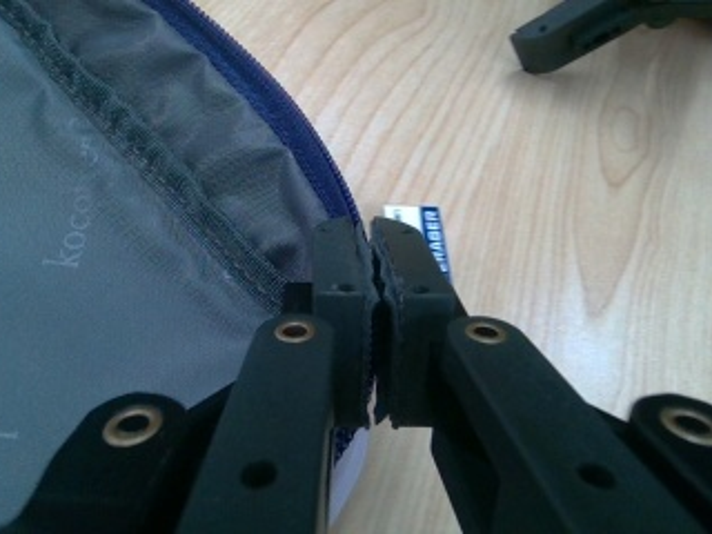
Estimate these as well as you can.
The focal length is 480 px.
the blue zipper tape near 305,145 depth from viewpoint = 0.131 meters
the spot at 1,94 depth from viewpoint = 0.146 meters
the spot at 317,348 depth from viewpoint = 0.071 meters
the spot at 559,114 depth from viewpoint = 0.196 meters
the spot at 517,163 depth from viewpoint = 0.181 meters
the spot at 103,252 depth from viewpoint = 0.127 meters
